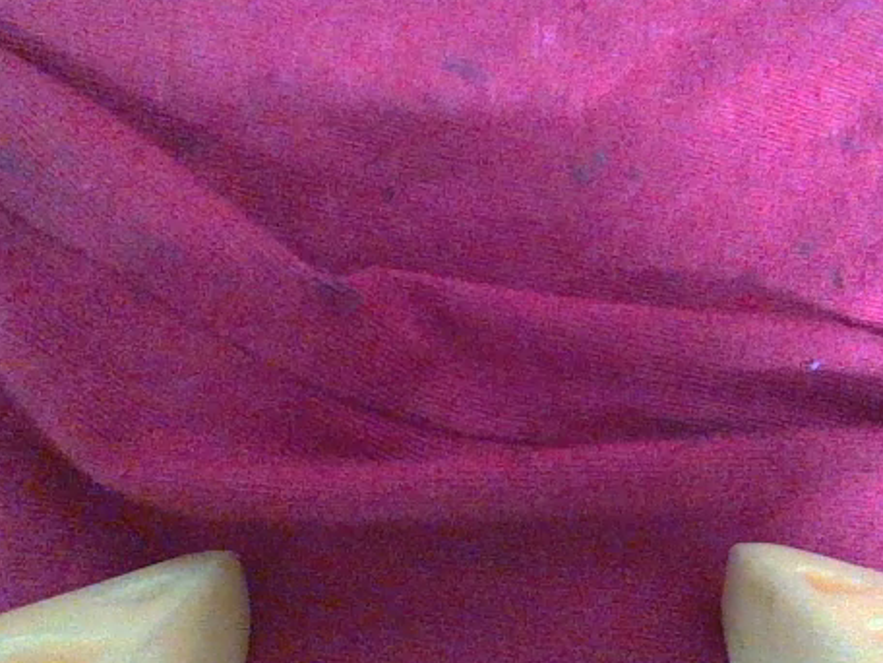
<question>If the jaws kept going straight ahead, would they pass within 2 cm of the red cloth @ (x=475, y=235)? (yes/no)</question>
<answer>no</answer>
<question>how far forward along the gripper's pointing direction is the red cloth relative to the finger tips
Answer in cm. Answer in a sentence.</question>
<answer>It's 2.8 cm.</answer>
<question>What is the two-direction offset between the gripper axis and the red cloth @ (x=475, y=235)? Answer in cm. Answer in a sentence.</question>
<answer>Go 0.1 cm to the left and 3.5 cm up.</answer>
